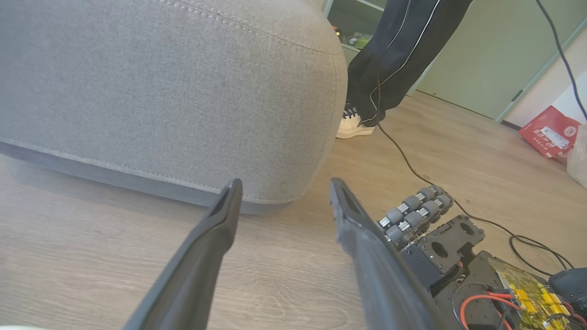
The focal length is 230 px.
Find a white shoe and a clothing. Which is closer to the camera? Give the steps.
White shoe: at (351, 129), depth ~ 87.0 cm
Clothing: at (418, 23), depth ~ 62.8 cm
Comparison: 62.8 < 87.0
Answer: clothing
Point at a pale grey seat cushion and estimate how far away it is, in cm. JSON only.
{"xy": [176, 93], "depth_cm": 23.8}
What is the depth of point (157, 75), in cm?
22.9
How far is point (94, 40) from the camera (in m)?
0.21
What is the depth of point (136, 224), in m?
0.37
